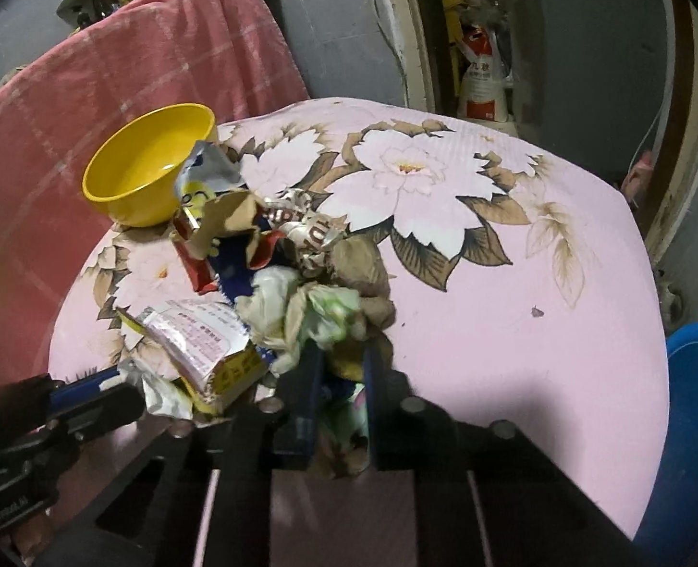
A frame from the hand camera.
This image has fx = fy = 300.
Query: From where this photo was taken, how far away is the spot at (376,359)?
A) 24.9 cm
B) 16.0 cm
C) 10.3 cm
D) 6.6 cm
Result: C
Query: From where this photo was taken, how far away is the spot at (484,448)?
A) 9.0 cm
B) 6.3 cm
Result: B
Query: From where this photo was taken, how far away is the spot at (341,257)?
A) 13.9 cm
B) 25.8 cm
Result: A
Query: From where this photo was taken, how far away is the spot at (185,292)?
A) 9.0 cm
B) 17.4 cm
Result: B
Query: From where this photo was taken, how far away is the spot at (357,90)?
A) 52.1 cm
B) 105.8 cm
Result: A
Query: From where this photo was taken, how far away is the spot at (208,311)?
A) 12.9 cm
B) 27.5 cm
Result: A
